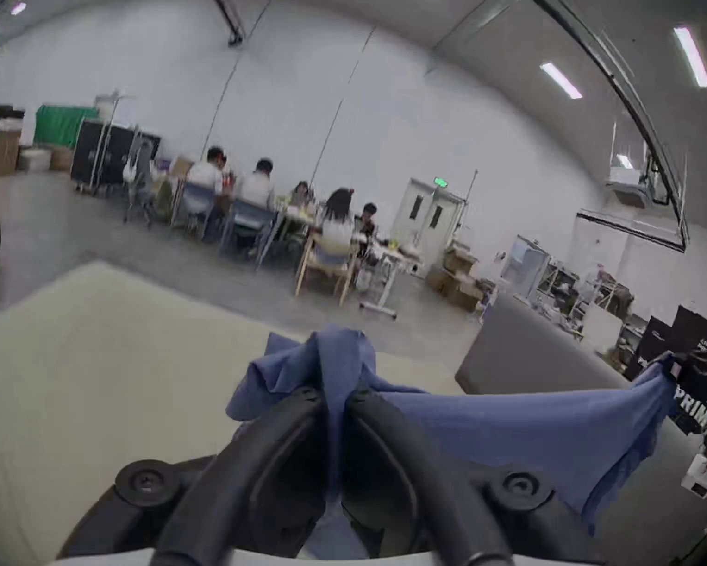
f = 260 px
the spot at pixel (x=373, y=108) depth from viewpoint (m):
4.91
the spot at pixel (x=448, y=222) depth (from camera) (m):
6.22
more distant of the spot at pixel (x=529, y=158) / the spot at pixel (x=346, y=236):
spot at pixel (x=529, y=158)
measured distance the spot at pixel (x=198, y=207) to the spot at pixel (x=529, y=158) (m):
8.00
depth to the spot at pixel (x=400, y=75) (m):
4.69
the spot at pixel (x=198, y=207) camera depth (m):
2.72
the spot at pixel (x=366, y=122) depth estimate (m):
5.01
